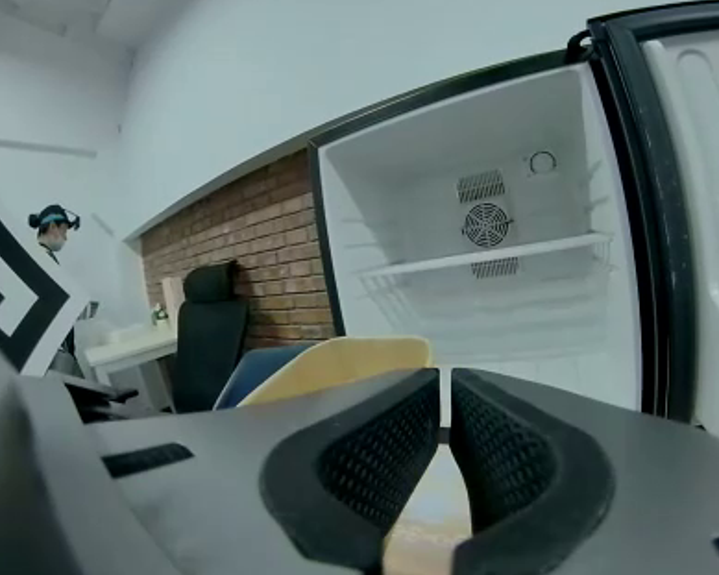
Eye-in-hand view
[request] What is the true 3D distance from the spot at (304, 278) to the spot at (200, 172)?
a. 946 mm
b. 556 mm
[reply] b
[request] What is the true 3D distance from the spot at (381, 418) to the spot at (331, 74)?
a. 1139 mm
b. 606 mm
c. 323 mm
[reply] b
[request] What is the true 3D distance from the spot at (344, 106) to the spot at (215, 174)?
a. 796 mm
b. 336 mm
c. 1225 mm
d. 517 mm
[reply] d
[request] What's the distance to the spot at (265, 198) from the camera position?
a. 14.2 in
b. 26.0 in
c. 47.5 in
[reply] c
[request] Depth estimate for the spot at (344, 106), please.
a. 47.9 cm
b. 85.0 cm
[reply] a
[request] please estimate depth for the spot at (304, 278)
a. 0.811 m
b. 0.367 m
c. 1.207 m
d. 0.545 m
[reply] c
